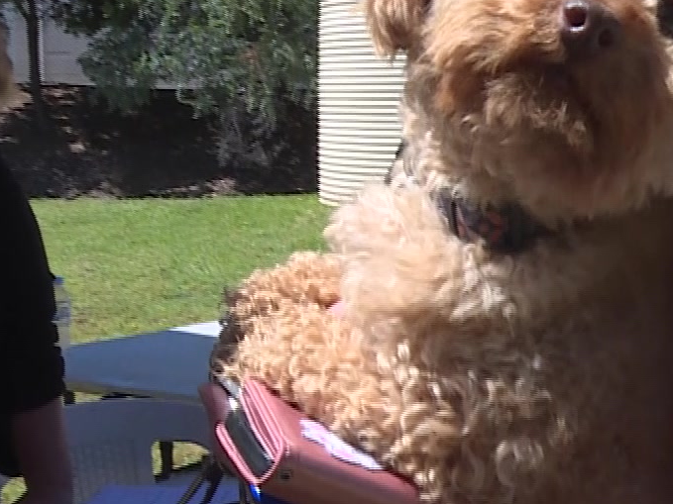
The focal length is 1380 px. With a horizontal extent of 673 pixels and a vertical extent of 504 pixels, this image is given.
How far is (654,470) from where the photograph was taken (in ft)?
3.81

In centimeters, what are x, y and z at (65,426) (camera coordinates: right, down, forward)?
(-78, 52, 420)

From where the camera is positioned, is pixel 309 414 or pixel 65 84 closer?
pixel 309 414

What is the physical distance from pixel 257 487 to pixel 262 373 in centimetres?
19

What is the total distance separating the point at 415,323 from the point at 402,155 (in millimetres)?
205

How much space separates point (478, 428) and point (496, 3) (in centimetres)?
36

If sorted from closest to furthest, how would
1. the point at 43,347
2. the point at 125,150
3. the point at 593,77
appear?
the point at 593,77
the point at 43,347
the point at 125,150

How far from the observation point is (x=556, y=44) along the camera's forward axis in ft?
3.63

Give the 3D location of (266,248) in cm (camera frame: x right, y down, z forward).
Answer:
(-71, -4, 1457)

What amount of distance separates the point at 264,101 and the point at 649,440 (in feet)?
69.8

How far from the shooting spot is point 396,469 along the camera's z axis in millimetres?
1232

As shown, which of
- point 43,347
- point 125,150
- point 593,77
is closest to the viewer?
point 593,77

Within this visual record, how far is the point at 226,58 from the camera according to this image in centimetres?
2255

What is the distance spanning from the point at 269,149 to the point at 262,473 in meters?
21.8

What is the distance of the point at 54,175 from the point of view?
73.1ft

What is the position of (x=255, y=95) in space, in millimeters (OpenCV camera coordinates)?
(-1240, -2466, 22377)

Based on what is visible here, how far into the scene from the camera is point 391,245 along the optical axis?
1.33 metres

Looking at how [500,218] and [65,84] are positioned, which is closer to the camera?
[500,218]

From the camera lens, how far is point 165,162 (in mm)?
23061

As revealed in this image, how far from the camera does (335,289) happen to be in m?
1.49

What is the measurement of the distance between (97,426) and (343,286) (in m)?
3.10

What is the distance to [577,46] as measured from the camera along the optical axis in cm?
110

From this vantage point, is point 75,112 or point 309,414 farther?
point 75,112
